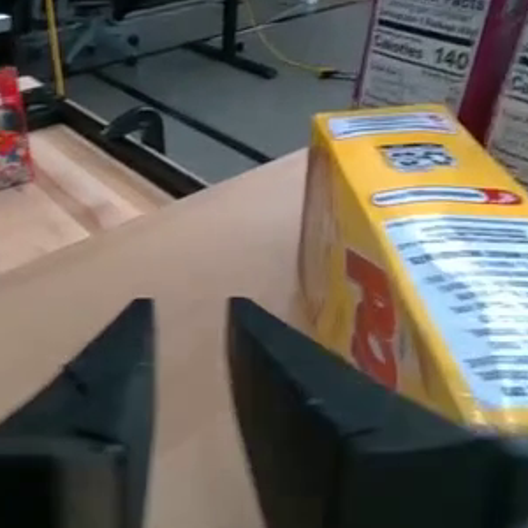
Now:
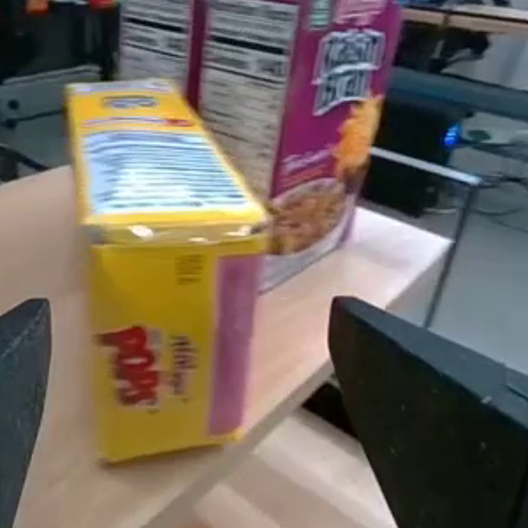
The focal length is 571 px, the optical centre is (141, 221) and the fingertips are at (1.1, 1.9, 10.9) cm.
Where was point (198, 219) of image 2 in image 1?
out of view
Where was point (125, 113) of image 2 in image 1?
[424, 180]
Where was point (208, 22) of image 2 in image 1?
[520, 38]
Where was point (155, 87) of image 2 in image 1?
[435, 123]
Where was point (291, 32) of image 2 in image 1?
out of view
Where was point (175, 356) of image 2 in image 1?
out of view
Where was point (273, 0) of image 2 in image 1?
out of view
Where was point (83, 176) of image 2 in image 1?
[419, 310]
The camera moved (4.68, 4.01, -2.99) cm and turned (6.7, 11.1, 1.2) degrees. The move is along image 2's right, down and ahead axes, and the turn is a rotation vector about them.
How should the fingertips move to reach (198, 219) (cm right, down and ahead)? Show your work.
Same point in image 1: out of view, so can't triangulate
Estimated depth ~ 12.3 cm
Right of the camera = (x - centre x) * depth / focal length = (198 - 141) * 12.3 / 571 = 1.2 cm
Down from the camera = (y - centre y) * depth / focal length = (219 - 221) * 12.3 / 571 = 0.0 cm
Offset = (right, down, depth) - fingertips = (1.2, 0.0, 12.3) - (1.1, 1.9, 10.9) = (0.1, -1.9, 1.4) cm
If I closed now, would that point be between the fingertips? no
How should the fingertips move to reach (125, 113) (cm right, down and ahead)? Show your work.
Same point in image 1: (424, 180)
Lens distortion: small
With the camera's turn undone = (424, 180) rotated by (-6.7, -11.1, -1.2) degrees = (296, 243)
Parallax in x = 296 - 125 = 171 px
Pixels from centre = 296 - 141 = 155 px
Depth = (focal length * move right - pixels from centre * move ahead) / parallax = (571 * 4.68 - 155 * (-2.99)) / 171 = (2672.28 - (-463.45)) / 171 = 3135.73 / 171 = 18.3 cm
Right of the camera = (x - centre x) * depth / focal length = (125 - 141) * 18.3 / 571 = -0.5 cm
Down from the camera = (y - centre y) * depth / focal length = (113 - 221) * 18.3 / 571 = -3.5 cm
Offset = (right, down, depth) - fingertips = (-0.5, -3.5, 18.3) - (1.1, 1.9, 10.9) = (-1.6, -5.4, 7.4) cm
If I closed now, would that point be between the fingertips? no
